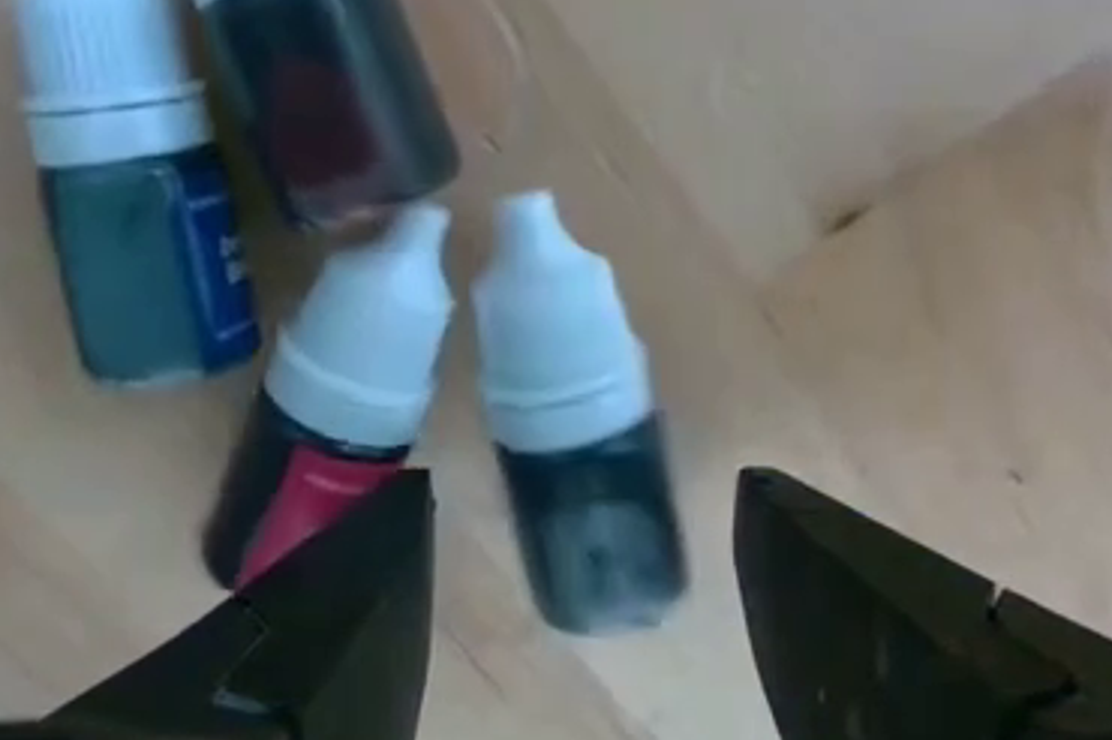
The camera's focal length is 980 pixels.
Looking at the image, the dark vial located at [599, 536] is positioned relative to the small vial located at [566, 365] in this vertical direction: down.
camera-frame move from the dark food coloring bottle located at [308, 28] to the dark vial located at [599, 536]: 0.03 metres right, 0.05 metres down and 0.02 metres forward
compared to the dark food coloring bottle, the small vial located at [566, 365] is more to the right in this shot.
